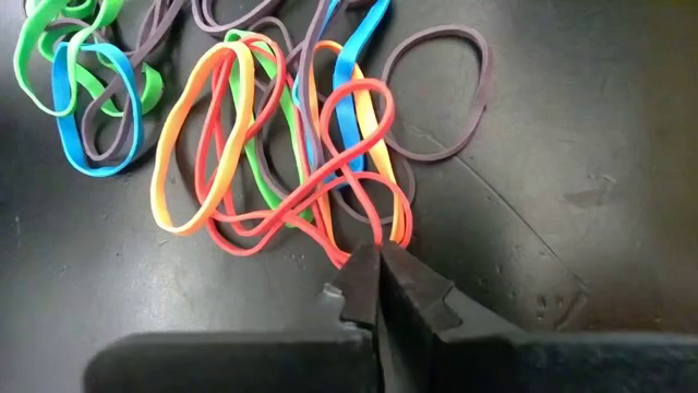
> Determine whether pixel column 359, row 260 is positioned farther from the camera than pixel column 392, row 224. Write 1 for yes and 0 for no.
0
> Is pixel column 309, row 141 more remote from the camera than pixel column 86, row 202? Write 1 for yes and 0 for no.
0
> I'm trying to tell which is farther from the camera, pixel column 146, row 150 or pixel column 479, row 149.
pixel column 146, row 150
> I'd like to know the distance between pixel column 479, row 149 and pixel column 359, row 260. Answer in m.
0.058
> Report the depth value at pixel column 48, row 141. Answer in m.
0.174
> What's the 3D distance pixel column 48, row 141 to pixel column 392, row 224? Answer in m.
0.176
